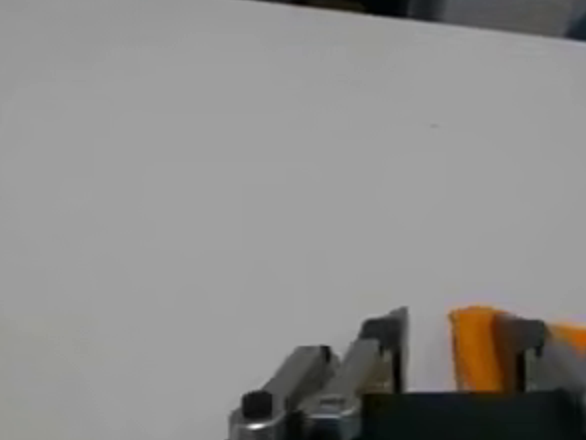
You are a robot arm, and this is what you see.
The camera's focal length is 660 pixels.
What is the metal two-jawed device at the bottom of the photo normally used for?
Gripping and picking up objects
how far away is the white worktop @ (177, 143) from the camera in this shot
0.308 metres
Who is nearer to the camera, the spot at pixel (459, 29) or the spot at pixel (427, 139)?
The spot at pixel (427, 139)
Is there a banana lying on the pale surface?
No, there is no banana on the surface.
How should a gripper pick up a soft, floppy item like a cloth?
Pinch a fold and lift gently
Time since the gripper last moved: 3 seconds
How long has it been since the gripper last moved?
It has been 3 seconds since the gripper last moved.
